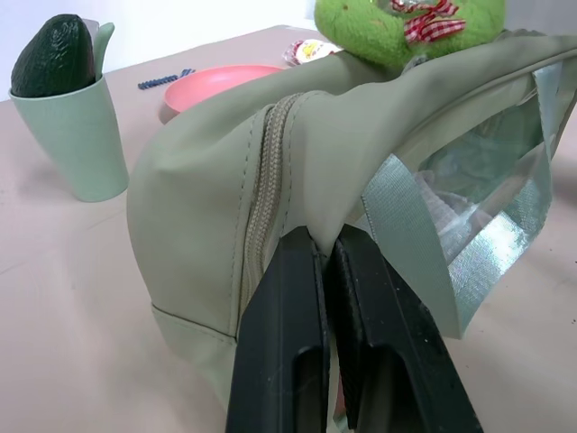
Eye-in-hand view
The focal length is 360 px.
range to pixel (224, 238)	0.118 metres
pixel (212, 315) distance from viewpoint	0.130 metres
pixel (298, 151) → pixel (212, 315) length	0.069 metres
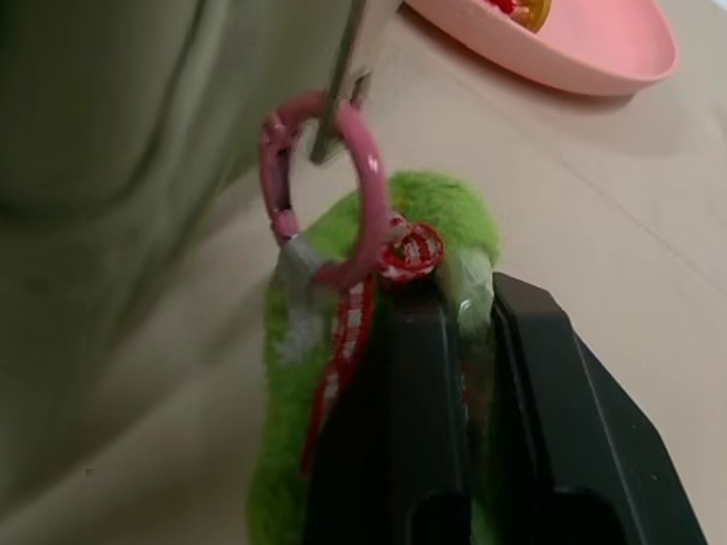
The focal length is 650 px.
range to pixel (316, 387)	0.077 metres
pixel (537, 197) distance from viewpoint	0.221 metres
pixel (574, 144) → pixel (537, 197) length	0.050 metres
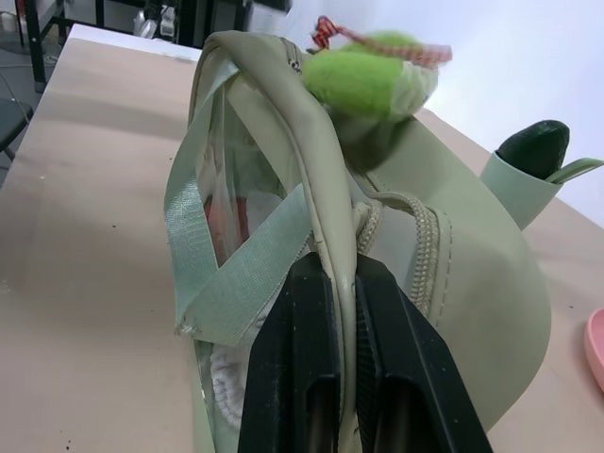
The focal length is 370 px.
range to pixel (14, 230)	0.250 metres
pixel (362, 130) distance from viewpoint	0.150 metres
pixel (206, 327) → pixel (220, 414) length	0.083 metres
